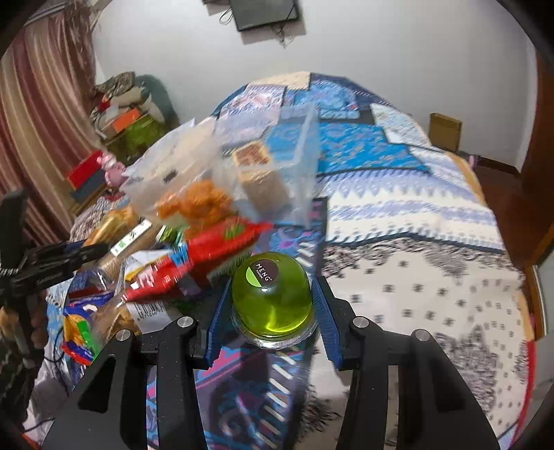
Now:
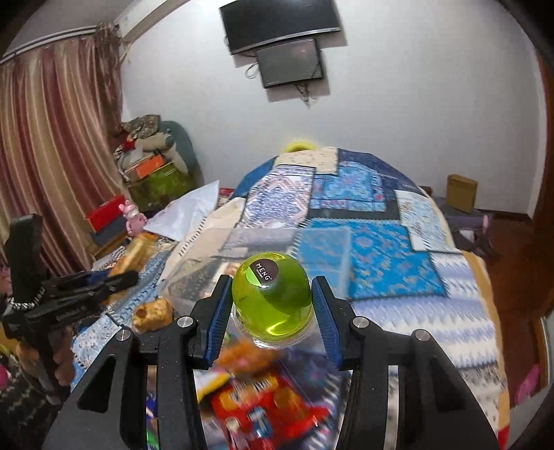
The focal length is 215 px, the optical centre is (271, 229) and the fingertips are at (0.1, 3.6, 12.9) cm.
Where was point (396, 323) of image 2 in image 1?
[376, 192]
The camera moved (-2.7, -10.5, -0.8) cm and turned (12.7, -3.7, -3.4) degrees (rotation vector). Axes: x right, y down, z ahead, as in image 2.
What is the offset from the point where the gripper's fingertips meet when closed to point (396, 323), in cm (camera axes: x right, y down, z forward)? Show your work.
In image 1: (376, 192)
Lens distortion: too large to triangulate
Depth ~ 21.7 cm
Right of the camera ~ 15.7 cm
Down from the camera ~ 11.8 cm
Offset = (right, down, depth) - fingertips = (15.7, 11.8, 21.7) - (0.1, 3.6, 12.9) = (15.6, 8.2, 8.8) cm
Between the fingers? no
